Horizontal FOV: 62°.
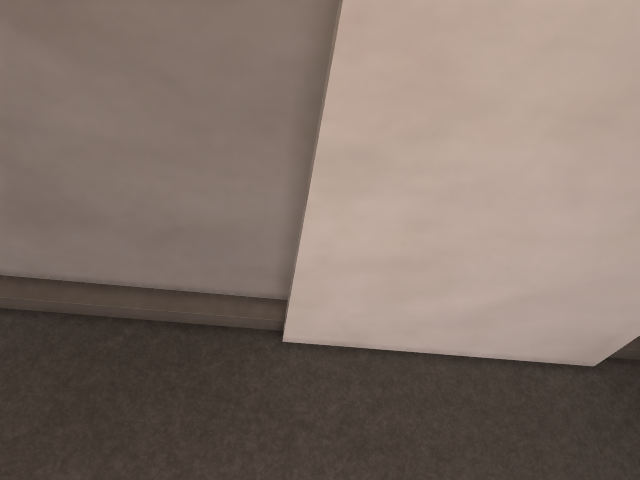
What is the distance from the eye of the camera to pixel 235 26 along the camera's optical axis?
97.8 cm

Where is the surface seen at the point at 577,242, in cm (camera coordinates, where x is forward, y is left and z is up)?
(130.0, -62.6, -0.6)

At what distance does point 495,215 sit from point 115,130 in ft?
2.892

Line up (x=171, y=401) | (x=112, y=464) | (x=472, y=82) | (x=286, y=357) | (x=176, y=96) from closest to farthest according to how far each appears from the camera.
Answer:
(x=472, y=82)
(x=176, y=96)
(x=112, y=464)
(x=171, y=401)
(x=286, y=357)

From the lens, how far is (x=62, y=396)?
1.635m

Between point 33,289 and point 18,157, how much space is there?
61.2 centimetres

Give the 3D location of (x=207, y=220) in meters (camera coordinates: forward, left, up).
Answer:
(1.470, 0.309, 0.054)

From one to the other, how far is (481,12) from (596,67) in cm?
23.4

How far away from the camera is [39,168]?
1.313m

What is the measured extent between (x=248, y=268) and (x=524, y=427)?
1050 mm

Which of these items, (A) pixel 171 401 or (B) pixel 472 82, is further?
(A) pixel 171 401

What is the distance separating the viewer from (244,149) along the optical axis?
4.064ft

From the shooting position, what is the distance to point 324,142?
1047mm

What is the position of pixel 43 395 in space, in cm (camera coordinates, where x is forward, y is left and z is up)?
(162.9, 84.3, -47.4)

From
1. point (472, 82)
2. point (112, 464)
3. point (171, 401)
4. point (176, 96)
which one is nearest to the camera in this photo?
point (472, 82)

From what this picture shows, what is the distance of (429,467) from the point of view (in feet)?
5.437

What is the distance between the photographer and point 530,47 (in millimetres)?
860

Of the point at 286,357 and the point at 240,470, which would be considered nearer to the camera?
the point at 240,470

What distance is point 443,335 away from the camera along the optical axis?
1752 millimetres

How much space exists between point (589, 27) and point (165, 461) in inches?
59.29

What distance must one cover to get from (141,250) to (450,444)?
44.93 inches

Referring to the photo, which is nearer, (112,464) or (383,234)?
(383,234)

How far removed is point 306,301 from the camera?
5.204ft
